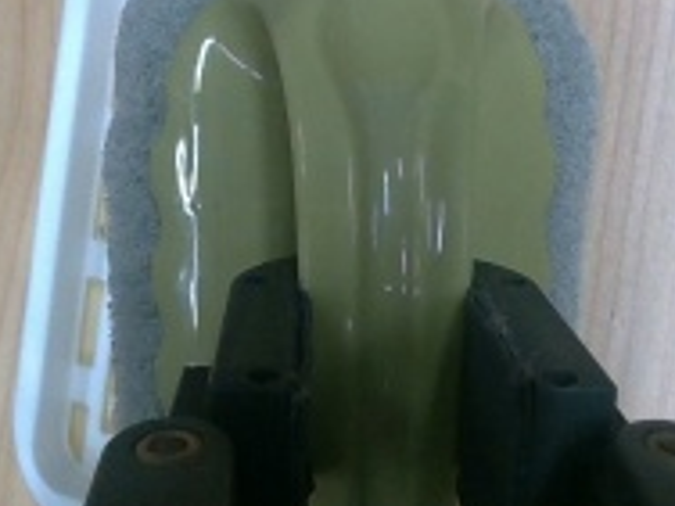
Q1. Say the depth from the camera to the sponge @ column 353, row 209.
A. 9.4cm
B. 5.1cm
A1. A

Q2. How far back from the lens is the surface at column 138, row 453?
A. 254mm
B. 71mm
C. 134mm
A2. B

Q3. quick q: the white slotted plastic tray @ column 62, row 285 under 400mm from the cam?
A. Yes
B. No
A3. A

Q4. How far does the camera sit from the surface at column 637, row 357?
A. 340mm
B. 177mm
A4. B

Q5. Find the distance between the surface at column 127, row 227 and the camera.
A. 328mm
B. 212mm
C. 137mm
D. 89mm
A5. C

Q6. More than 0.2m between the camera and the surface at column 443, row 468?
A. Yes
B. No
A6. B

